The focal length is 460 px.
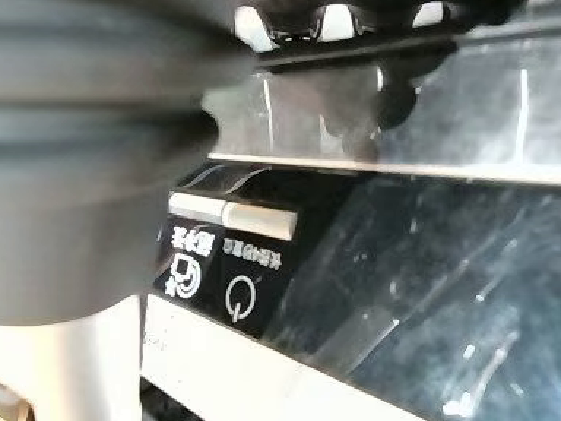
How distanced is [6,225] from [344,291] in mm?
97

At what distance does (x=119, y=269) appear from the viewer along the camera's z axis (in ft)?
0.264

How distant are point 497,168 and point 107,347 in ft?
0.334

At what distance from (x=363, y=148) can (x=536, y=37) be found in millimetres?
47

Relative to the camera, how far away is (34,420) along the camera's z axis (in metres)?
0.101

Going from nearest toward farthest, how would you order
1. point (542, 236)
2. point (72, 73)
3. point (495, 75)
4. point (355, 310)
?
point (72, 73) < point (542, 236) < point (495, 75) < point (355, 310)

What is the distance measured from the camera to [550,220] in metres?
0.090

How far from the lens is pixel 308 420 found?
0.143m

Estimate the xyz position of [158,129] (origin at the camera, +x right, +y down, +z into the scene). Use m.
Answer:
(-0.017, -0.011, 0.066)

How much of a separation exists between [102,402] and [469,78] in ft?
0.364

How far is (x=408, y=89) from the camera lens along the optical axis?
0.111 meters

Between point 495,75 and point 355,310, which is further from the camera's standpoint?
point 355,310

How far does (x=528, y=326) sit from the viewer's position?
9.2 centimetres

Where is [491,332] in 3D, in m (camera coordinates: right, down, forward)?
(0.054, 0.031, 0.114)

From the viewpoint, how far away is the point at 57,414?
0.097m

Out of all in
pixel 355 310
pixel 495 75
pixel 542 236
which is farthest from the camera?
pixel 355 310

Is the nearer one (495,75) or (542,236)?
(542,236)

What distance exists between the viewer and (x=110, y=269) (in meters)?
0.079

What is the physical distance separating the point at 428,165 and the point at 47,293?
97 mm

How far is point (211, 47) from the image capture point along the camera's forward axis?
0.063 metres

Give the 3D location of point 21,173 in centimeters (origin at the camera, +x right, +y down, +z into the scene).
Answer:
(-3.3, -0.5, 6.2)

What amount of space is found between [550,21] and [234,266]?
11.0cm

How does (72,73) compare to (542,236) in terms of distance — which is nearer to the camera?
(72,73)
